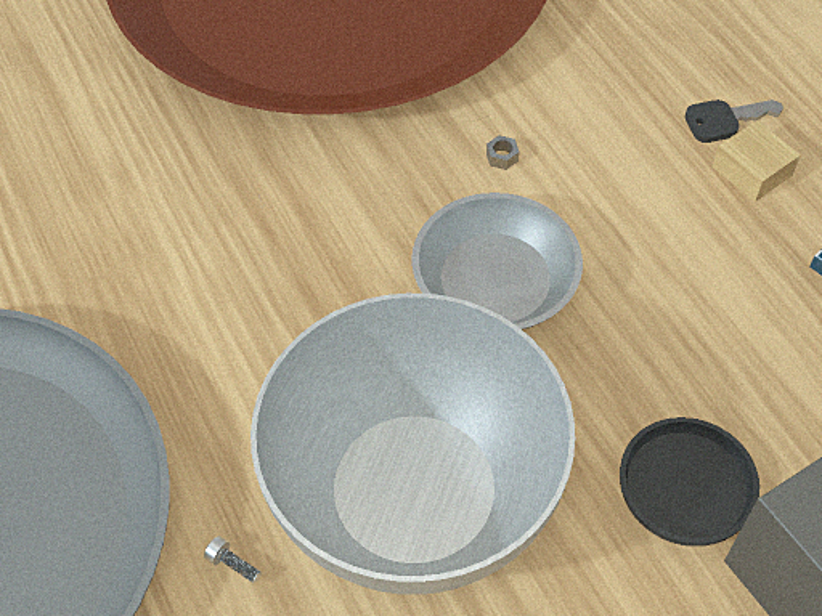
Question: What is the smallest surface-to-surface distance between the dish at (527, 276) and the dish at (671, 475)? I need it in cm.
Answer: 5.5cm

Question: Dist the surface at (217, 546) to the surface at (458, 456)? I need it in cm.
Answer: 9.3cm

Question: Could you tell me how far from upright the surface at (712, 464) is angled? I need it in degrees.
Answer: 90 degrees

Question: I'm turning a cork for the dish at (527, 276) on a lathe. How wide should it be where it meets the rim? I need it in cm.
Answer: 6.2cm

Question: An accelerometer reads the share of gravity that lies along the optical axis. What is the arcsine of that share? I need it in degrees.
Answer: 56 degrees

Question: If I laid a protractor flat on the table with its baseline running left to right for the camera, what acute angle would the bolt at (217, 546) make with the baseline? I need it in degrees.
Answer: 34 degrees

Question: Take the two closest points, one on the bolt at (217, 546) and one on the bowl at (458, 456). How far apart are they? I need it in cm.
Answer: 2.2cm

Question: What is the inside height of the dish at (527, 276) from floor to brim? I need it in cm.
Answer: 1.3cm

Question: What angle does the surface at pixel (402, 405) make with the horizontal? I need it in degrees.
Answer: 45 degrees

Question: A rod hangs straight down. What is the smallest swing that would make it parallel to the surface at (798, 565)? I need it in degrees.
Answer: 0 degrees

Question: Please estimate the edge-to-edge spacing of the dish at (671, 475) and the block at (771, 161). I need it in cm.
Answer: 11.6cm

